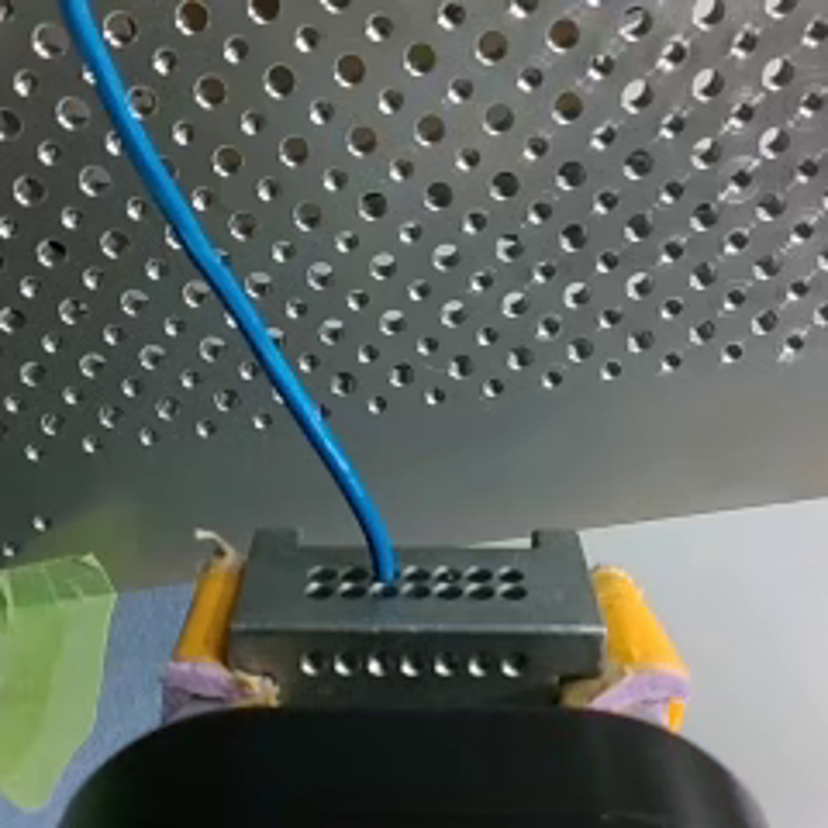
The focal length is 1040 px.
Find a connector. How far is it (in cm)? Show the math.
Position in the image: (401, 612)
Opposite edges: (232, 616), (605, 621)
Size in the image = √((605 − 232)² + (621 − 616)²) = 373 px
Physical size ≈ 4.0 cm
Depth = focal length × physical size ÷ size in the image = 1040 × 4.0 ÷ 373 = 11.2 cm
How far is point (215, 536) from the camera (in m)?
0.378
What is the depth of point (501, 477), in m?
0.373
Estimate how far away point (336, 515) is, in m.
0.379
